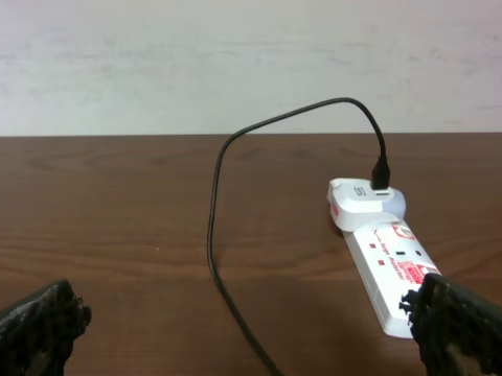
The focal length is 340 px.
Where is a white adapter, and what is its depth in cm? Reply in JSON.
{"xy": [394, 264], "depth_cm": 29.5}
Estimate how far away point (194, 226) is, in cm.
38.4
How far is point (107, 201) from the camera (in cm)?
43.1
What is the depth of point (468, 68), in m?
0.559
